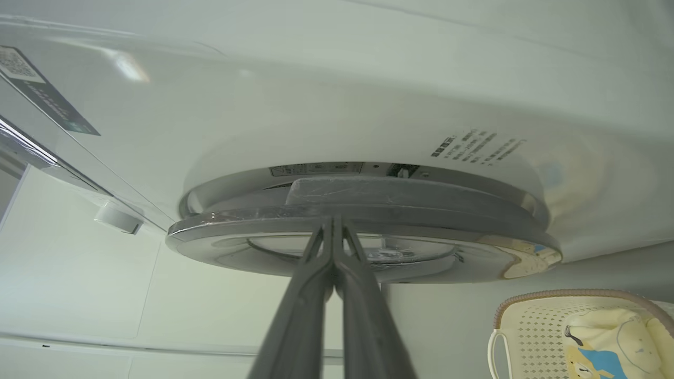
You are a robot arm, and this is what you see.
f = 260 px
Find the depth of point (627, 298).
12.3 inches

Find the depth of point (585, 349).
14.6 inches

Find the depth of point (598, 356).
13.8 inches

